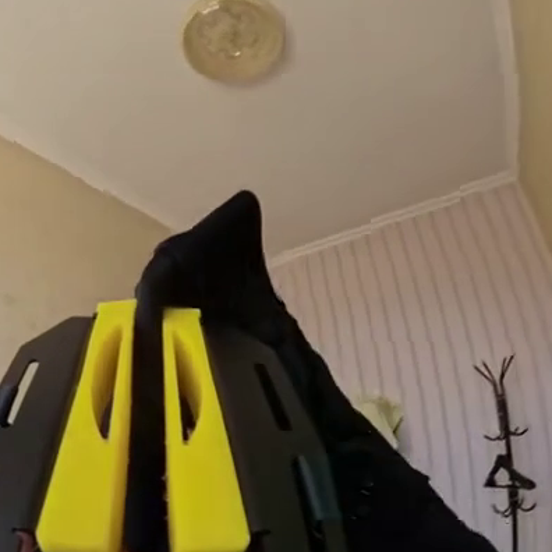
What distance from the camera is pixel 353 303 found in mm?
2726

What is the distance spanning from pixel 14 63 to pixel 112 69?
18.99 inches

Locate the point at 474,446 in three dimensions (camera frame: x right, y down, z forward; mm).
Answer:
(1157, 890, 1993)

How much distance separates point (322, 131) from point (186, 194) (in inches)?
36.66

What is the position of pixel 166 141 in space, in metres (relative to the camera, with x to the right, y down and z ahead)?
(-0.581, -0.766, 2.093)

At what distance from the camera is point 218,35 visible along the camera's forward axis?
1.666 m

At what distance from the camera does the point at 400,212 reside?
2885 millimetres

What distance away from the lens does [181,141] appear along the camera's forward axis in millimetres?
2119

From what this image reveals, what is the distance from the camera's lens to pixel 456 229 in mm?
2641

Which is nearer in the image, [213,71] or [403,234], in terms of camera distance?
[213,71]

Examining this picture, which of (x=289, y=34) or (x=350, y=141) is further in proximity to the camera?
(x=350, y=141)

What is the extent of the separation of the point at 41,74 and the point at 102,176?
29.54 inches

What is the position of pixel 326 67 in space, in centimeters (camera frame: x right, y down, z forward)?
(31.4, -106.1, 192.3)

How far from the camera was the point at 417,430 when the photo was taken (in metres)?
2.180

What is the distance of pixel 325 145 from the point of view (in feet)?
7.727

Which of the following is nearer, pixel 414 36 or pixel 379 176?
pixel 414 36

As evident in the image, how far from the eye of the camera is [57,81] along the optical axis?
159.6 centimetres

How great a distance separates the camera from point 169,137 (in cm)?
207.3

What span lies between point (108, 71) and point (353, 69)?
1.244m

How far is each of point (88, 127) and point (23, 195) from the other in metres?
0.519

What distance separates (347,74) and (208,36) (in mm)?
750
